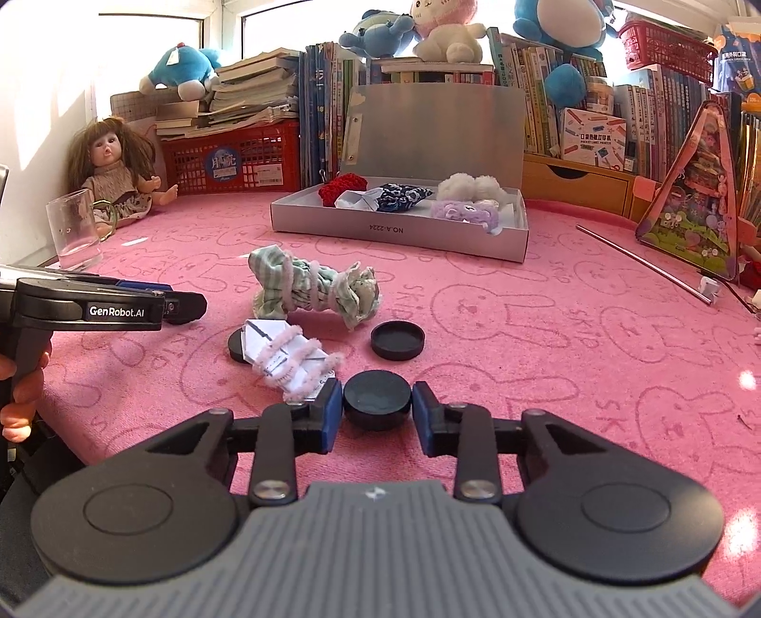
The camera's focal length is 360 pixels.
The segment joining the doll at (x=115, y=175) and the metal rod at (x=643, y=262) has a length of eighty-six centimetres.
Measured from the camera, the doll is fifty centimetres away.
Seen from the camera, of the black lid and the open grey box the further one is the open grey box.
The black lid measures three centimetres across.
